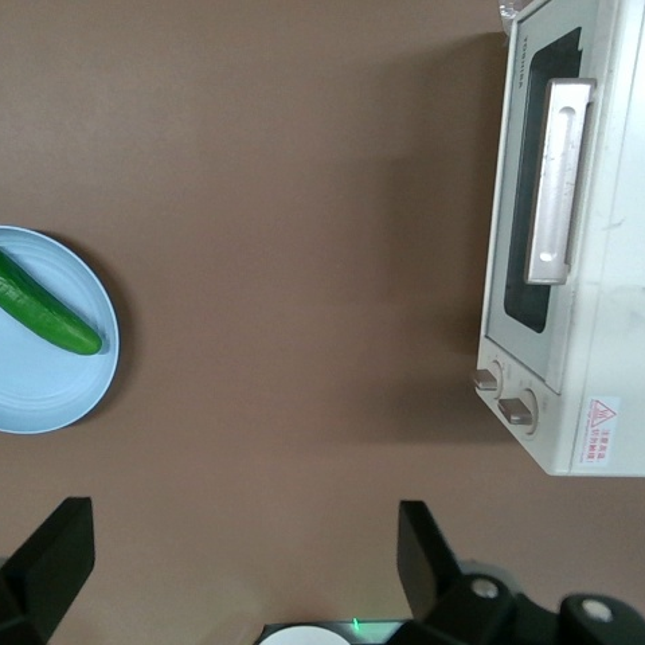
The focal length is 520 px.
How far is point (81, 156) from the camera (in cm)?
51.7
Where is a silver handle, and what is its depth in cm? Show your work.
Position in the image: (567, 97)
Edge pixels: (542, 284), (572, 79)
Span in the image = sqrt((572 - 542)^2 + (284 - 79)^2) = 207 px
Physical span: about 13.2 cm
Depth = focal length * physical span / span in the image = 520 * 13.2 / 207 = 33.2 cm
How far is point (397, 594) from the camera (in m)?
0.646
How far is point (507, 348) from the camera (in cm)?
46.3
